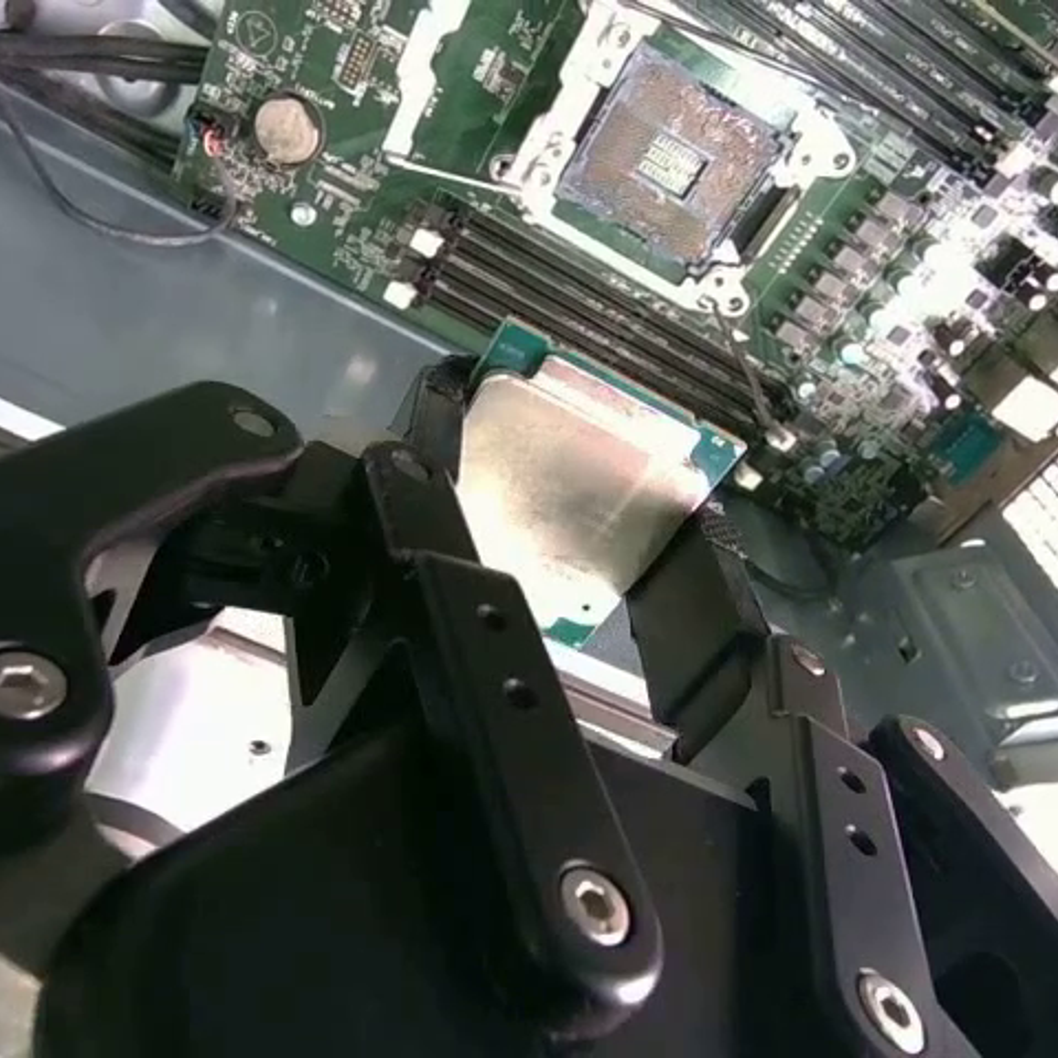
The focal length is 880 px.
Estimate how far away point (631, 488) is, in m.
0.157
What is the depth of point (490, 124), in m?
0.278
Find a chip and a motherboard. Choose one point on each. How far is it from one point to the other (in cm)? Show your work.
Chip: pixel (671, 159), depth ≈ 27.9 cm
Motherboard: pixel (856, 230), depth ≈ 28.8 cm
Gap across the image ≈ 6.6 cm
Depth gap = 28.8 - 27.9 = 0.9 cm
Straight-line distance = √(gap across the image² + depth gap²) = √(6.6² + 0.9²) = 6.7 cm
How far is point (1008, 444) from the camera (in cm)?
32.1
